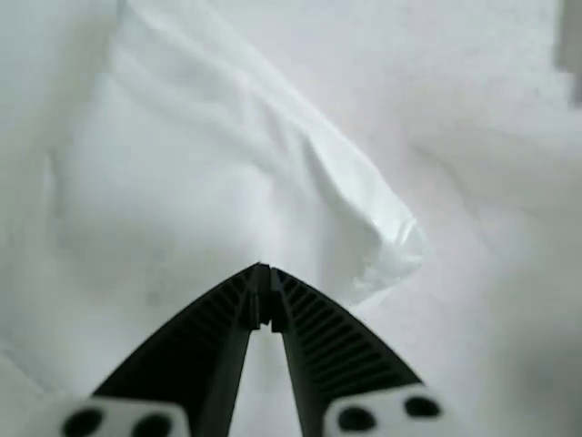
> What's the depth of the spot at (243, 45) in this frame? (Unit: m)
about 0.167 meters
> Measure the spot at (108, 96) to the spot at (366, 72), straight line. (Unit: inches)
about 4.3 inches
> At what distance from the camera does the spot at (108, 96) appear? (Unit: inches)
about 6.9 inches
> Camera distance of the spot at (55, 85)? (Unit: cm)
about 17.5 centimeters
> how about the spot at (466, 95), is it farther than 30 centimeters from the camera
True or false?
false
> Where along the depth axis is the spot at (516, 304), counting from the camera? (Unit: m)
about 0.198 meters
